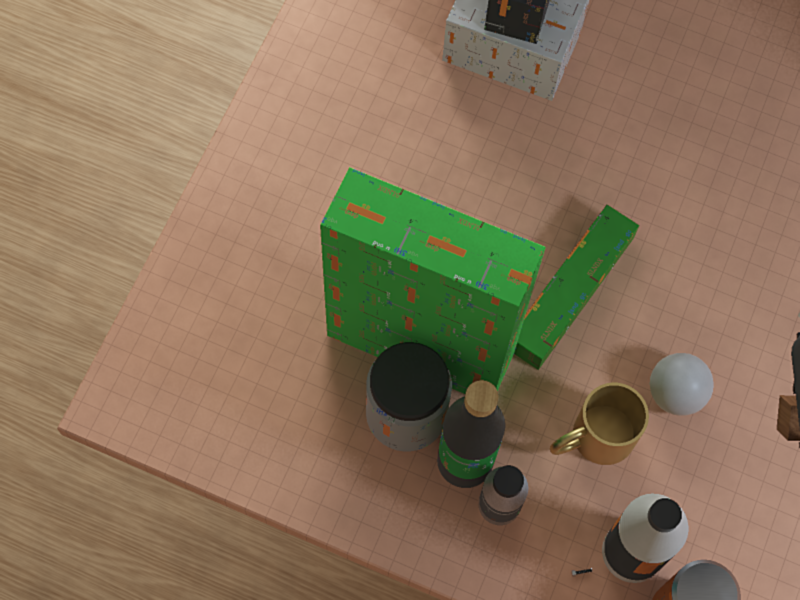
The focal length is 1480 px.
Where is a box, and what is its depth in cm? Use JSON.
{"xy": [574, 285], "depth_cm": 160.4}
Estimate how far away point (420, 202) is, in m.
1.346
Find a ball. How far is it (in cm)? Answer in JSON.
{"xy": [681, 384], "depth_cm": 153.9}
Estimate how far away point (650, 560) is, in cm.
141.8
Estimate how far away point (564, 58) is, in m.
1.663
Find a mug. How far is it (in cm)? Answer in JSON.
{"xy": [609, 423], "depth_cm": 158.5}
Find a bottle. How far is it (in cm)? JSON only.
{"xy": [645, 538], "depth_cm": 139.8}
